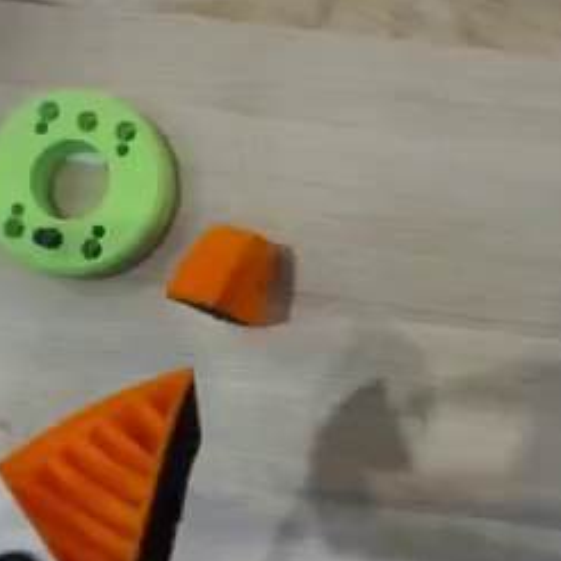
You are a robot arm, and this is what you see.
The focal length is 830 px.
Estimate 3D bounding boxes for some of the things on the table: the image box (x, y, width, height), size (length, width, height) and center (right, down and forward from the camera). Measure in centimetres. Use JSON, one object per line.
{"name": "small orange plastic piece", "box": [166, 223, 112, 103], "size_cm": [3.9, 2.4, 8.4], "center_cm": [-2.0, -0.1, 36.8]}

